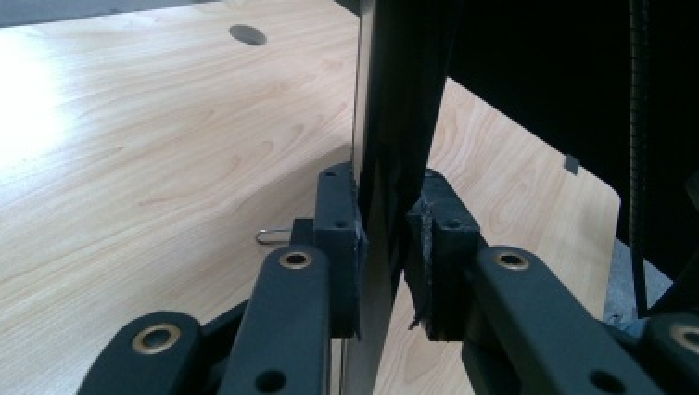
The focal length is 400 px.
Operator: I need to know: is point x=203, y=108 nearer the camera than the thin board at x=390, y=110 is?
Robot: no
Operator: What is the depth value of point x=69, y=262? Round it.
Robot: 25 centimeters
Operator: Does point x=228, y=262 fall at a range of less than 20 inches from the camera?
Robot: yes
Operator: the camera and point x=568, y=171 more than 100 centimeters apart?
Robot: no
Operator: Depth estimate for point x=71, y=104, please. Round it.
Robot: 33 centimeters
